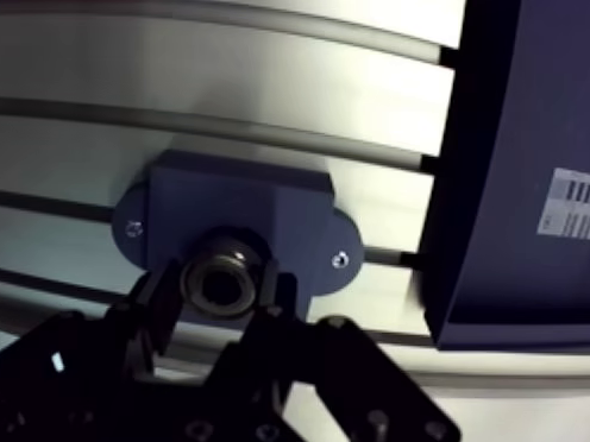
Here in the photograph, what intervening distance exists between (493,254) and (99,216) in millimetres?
198

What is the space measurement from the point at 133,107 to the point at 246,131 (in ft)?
0.17

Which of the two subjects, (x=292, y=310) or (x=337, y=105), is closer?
(x=292, y=310)

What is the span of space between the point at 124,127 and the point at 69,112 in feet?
0.10

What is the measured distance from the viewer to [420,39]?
0.18m

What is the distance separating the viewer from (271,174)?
187mm

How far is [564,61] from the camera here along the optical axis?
172 millimetres

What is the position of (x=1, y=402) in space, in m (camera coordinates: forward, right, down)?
(0.091, -0.075, 0.045)

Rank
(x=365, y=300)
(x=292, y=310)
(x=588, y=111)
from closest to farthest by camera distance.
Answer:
(x=292, y=310)
(x=588, y=111)
(x=365, y=300)

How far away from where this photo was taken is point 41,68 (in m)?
0.18

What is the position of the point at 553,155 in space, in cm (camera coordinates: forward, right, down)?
(19.1, 12.3, -3.2)

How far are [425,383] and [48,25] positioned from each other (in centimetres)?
27.7

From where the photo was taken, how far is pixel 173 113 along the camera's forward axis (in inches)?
7.65

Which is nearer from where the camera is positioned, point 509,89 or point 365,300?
point 509,89

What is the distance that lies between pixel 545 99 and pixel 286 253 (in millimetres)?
137

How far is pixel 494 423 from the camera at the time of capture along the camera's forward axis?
265mm

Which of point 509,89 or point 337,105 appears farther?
point 337,105

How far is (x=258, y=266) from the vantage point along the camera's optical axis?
0.18 metres

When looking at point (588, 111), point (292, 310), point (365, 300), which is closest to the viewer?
point (292, 310)

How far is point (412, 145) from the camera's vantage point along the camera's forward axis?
19.6 cm

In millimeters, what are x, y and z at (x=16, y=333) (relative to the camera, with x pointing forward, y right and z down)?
(227, -165, 65)

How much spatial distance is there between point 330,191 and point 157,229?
0.240 feet

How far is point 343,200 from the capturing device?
208 millimetres
